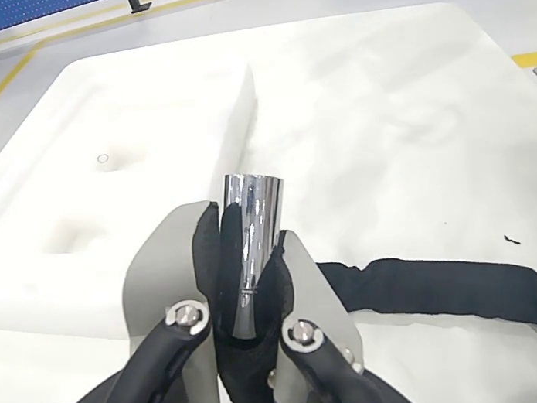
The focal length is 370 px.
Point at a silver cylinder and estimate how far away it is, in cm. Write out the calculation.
Pixel: (253, 198)
Edge pixels: (245, 338), (253, 174)
Size in pixels = √((253 − 245)² + (338 − 174)²) = 164 px
True size ≈ 5.0 cm
Distance from the camera = focal length × true size / size in pixels = 370 × 5.0 / 164 = 11.3 cm
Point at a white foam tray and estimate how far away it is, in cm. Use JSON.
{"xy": [54, 234], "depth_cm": 28.4}
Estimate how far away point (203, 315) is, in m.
0.086
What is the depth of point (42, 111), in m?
0.495
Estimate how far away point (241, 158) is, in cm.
35.7
